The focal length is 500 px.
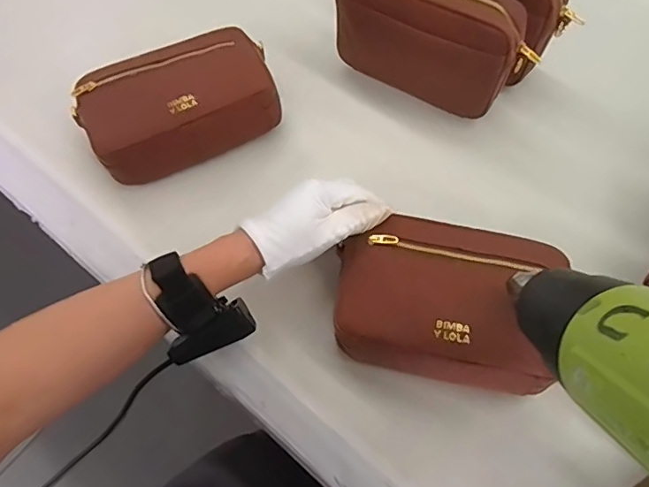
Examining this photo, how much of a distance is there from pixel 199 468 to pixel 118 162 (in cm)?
33.1

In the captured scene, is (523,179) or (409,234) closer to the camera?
(409,234)

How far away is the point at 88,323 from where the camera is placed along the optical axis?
0.364 m

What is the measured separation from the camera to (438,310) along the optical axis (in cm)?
38.9

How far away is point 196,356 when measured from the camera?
424mm

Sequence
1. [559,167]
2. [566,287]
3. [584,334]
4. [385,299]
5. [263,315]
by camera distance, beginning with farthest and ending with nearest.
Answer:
[559,167] → [263,315] → [385,299] → [566,287] → [584,334]

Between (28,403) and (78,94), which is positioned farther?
(78,94)

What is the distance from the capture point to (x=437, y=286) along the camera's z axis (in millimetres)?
396

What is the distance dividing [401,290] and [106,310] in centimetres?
22.3

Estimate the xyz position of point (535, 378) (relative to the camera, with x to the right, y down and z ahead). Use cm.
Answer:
(15.8, 10.1, 36.8)

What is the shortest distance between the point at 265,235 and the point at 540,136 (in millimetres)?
326

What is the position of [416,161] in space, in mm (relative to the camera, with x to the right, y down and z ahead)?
(102, -91, 539)

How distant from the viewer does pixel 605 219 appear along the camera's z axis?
47.5 centimetres

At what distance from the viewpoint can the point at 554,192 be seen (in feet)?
1.632

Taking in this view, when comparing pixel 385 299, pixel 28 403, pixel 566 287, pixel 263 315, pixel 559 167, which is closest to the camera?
pixel 566 287

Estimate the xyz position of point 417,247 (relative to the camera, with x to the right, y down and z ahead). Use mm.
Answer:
(79, 3, 417)

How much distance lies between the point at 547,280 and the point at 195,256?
0.259 meters

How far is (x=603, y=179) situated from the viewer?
0.494m

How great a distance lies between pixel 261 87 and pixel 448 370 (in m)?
0.324

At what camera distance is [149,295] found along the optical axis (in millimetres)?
383

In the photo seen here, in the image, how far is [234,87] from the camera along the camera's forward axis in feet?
1.617

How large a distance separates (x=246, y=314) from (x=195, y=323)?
4.4 centimetres

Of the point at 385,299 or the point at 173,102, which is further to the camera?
the point at 173,102
